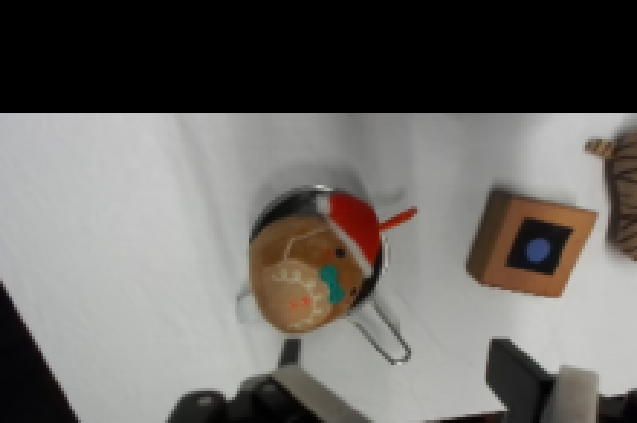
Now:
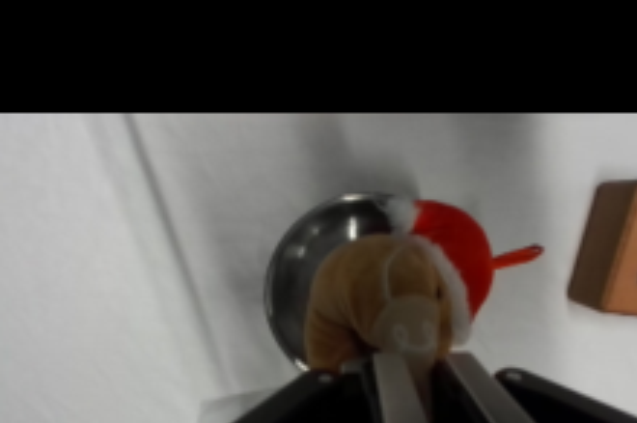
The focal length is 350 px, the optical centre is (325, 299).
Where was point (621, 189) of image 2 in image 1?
[502, 198]
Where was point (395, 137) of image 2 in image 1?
[347, 144]
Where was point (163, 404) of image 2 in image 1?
[172, 323]
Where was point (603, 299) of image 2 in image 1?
[482, 275]
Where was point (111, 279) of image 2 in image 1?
[138, 231]
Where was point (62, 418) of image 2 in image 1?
[99, 328]
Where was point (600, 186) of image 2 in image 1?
[494, 193]
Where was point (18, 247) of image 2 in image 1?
[71, 202]
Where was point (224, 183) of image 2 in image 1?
[222, 168]
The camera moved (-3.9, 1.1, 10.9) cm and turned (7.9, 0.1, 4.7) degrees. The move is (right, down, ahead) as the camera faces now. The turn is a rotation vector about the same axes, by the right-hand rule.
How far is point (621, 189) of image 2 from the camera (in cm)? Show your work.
Match in image 1: (502, 198)
Lens distortion: small
Without the rotation = (502, 198) rotated by (-7.9, -0.1, -4.7) degrees = (489, 235)
Disparity in x = 489 - 621 = -132 px
Pixels from centre = 489 - 325 = 164 px
Depth = (focal length × move right - pixels from centre × move ahead) / disparity = (350 × (-3.9) - 164 × 10.9) / (-132) = (-1365 - 1787.6) / (-132) = -3152.6 / (-132) = 23.9 cm
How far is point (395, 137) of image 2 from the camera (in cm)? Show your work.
Match in image 1: (347, 144)
Lens distortion: small
Without the rotation = (347, 144) rotated by (-7.9, -0.1, -4.7) degrees = (335, 198)
Disparity in y = 198 - 137 = 61 px
Pixels from centre = 198 - 299 = -101 px
Depth = (focal length × move down - pixels from centre × move ahead) / disparity = (350 × 1.1 - (-101) × 10.9) / 61 = (385 - (-1100.9)) / 61 = 1485.9 / 61 = 24.4 cm
